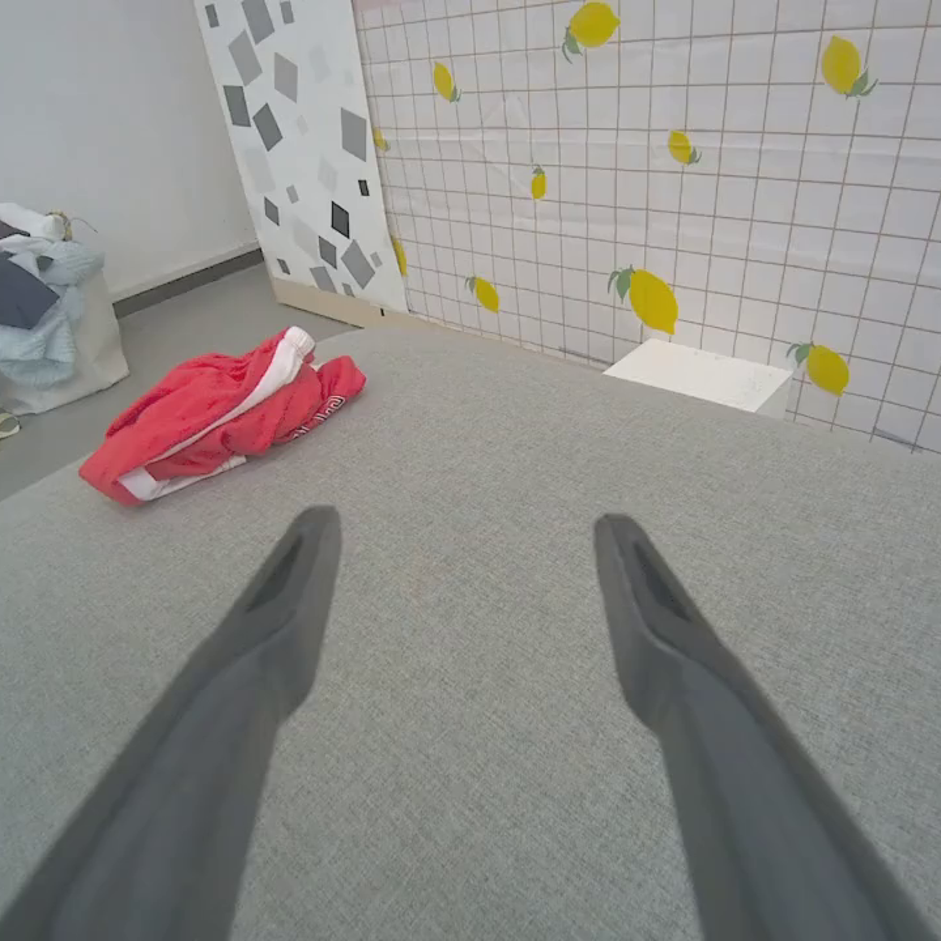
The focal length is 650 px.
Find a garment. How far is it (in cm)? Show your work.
Pixel: (216, 413)
Opposite edges: (80, 470), (342, 357)
Span in pixels = √((342 - 80)² + (470 - 357)²) = 285 px
Physical span ≈ 19.3 cm
Depth = focal length × physical span / span in pixels = 650 × 19.3 / 285 = 44.0 cm
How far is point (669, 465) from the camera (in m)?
0.378
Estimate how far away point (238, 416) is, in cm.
41.5
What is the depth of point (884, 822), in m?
0.205
